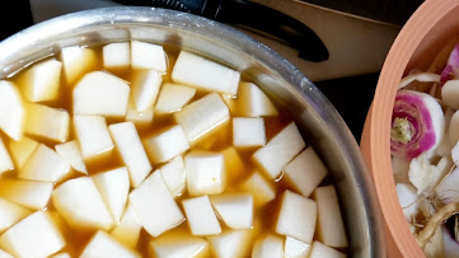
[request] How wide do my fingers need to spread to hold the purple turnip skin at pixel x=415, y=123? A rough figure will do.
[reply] 4 centimeters
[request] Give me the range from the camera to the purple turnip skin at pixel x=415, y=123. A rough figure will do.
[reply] 75 centimeters
